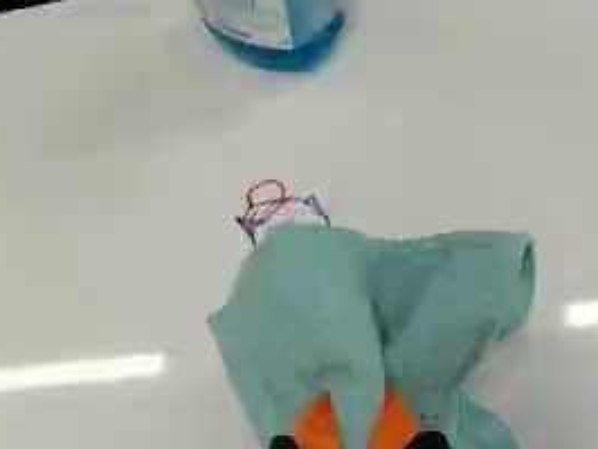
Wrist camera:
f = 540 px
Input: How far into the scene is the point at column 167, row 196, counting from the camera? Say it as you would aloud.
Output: thirty-six centimetres
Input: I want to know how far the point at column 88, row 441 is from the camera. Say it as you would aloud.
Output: twenty-seven centimetres
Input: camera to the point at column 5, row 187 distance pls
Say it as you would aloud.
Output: thirty-nine centimetres
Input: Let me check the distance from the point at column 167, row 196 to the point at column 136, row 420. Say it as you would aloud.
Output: fourteen centimetres
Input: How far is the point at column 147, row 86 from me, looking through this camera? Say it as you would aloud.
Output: forty-two centimetres
